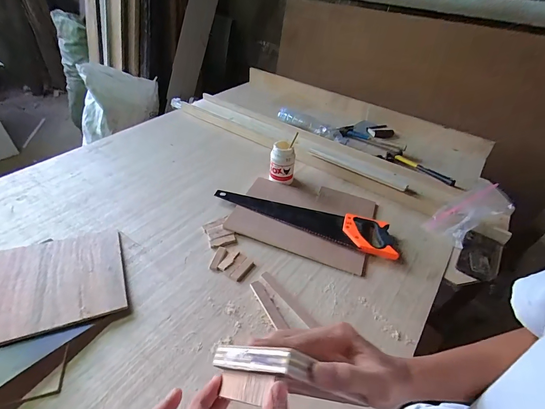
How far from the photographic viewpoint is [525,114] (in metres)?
1.30

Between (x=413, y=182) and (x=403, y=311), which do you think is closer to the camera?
(x=403, y=311)

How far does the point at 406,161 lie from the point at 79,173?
1.12 metres

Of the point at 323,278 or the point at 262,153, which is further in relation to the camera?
the point at 262,153

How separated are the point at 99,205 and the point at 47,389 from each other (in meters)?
0.49

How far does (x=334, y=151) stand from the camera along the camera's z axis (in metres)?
1.07

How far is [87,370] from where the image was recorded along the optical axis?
21.39 inches

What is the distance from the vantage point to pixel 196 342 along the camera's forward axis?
1.932 ft

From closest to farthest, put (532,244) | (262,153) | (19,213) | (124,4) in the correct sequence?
(19,213), (262,153), (532,244), (124,4)

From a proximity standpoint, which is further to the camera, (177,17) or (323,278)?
(177,17)

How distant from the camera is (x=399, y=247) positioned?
80.7 centimetres

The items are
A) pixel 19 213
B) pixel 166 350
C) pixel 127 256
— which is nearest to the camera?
pixel 166 350

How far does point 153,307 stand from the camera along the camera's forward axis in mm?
644

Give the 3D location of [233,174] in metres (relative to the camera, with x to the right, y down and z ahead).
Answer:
(-0.132, -0.101, 1.015)

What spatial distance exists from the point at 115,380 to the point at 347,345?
1.554 feet

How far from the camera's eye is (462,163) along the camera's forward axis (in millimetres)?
1112

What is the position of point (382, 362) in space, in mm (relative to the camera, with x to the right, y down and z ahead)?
(98, 141, 267)

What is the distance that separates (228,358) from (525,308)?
0.34 meters

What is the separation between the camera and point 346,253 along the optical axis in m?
0.76

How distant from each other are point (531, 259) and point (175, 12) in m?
2.34

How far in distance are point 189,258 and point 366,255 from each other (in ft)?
1.46

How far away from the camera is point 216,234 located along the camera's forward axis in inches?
31.49

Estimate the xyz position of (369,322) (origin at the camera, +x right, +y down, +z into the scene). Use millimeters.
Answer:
(207, 253, 642)
